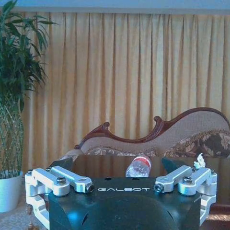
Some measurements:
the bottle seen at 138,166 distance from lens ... 54 centimeters
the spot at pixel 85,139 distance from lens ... 201 centimeters
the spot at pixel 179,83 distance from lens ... 263 centimeters
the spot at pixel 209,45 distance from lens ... 263 centimeters
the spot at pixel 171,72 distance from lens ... 260 centimeters
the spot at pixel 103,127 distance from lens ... 202 centimeters
